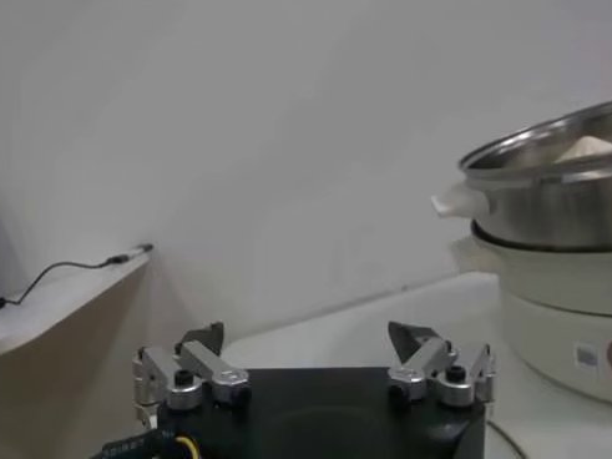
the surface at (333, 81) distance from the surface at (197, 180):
288 millimeters
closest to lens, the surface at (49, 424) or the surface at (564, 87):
the surface at (564, 87)
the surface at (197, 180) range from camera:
729 millimeters
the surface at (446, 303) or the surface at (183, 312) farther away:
the surface at (183, 312)
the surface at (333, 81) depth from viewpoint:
683 millimeters
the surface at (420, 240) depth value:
733 millimeters
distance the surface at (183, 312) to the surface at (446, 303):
477 millimeters
